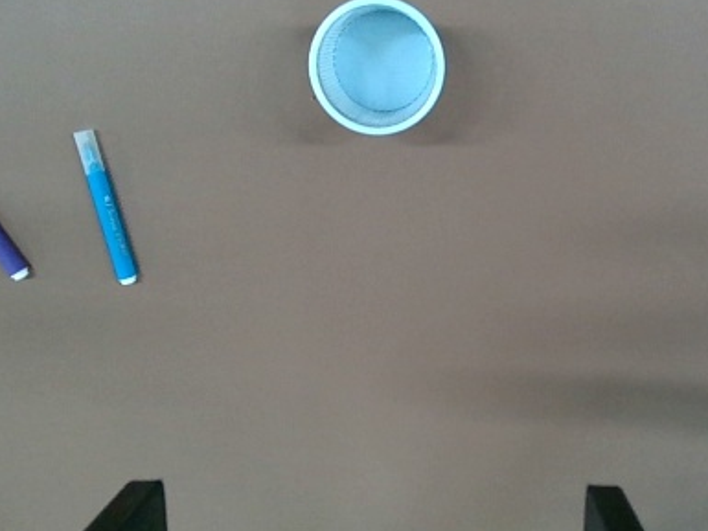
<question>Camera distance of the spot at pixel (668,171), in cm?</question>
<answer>56.3 centimeters</answer>
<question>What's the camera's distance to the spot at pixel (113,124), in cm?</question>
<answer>59.9 centimeters</answer>
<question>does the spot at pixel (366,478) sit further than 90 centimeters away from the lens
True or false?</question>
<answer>false</answer>
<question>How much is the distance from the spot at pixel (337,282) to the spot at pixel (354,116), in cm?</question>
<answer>16.8 centimeters</answer>
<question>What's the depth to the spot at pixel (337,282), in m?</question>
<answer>0.622 meters</answer>
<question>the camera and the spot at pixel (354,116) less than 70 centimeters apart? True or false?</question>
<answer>true</answer>
